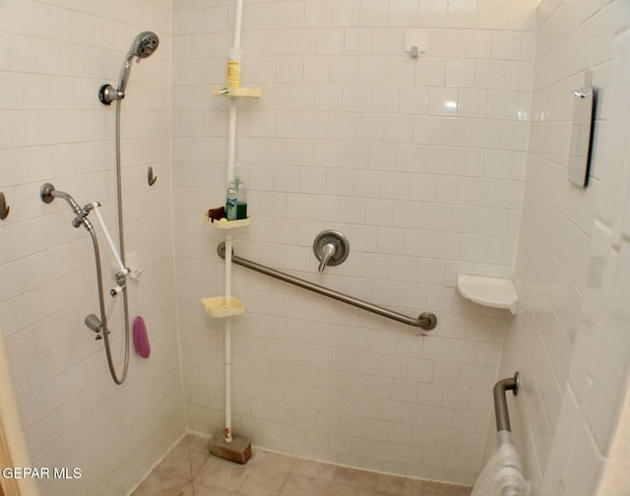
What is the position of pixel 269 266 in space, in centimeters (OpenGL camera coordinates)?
(-20, -8, -205)

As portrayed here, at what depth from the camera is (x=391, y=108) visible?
5.90 feet

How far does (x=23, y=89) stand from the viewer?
1364 millimetres

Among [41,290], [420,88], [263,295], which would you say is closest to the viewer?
[41,290]

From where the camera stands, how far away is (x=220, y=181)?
203cm

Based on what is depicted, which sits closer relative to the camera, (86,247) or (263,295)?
(86,247)

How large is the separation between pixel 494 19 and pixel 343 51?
21.6 inches

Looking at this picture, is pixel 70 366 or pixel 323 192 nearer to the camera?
pixel 70 366

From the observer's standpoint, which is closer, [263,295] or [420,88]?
[420,88]

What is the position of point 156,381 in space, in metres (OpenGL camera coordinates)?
(-0.71, -0.60, -2.12)

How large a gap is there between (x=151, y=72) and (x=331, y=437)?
1.76m

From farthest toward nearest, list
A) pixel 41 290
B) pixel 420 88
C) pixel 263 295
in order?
1. pixel 263 295
2. pixel 420 88
3. pixel 41 290

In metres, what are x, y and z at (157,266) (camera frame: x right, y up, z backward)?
(-0.69, -0.08, -2.06)

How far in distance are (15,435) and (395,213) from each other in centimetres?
148

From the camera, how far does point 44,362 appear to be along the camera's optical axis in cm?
153

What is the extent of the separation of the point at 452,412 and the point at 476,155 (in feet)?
3.54

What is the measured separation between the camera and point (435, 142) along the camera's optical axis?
70.6 inches

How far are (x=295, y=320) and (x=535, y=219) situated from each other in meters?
1.06

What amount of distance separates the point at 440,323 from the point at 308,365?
2.01 feet

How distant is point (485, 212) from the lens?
1809mm

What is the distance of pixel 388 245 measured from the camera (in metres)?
1.91

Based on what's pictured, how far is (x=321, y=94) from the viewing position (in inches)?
72.9

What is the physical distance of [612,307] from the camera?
44 centimetres
